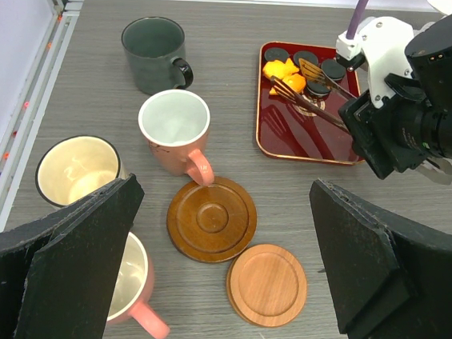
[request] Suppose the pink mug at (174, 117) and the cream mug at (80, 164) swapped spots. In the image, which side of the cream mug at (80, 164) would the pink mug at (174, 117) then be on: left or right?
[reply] left
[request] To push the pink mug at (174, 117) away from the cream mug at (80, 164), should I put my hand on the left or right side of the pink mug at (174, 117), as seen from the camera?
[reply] left
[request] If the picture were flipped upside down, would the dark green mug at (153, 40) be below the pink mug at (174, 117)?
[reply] yes
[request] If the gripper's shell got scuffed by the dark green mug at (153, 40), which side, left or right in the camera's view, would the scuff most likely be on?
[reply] left
